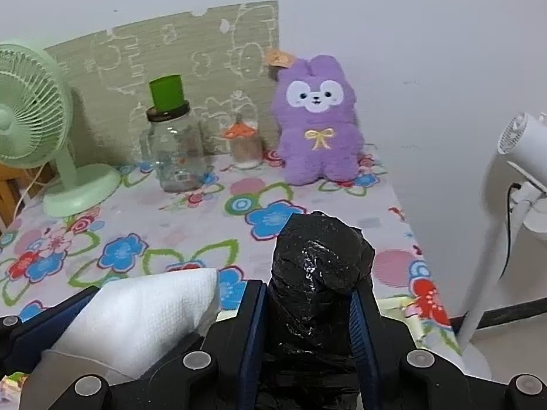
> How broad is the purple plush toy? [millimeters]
It measures about 128 mm.
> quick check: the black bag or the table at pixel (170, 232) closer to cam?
The black bag is closer to the camera.
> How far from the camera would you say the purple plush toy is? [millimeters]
Looks like 542 mm.
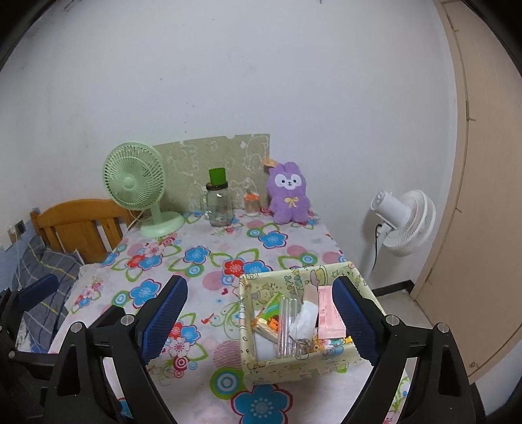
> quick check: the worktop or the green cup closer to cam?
The worktop is closer to the camera.
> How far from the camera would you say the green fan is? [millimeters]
Looks like 487 mm.
